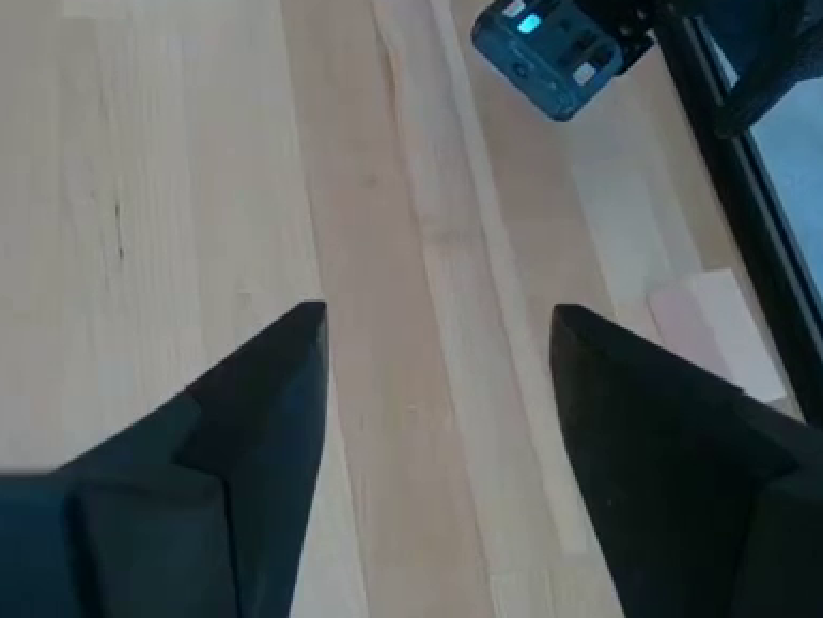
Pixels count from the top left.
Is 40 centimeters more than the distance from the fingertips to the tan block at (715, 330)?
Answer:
Yes
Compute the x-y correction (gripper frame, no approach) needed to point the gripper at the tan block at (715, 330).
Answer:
13.7 centimeters right / 8.7 centimeters down
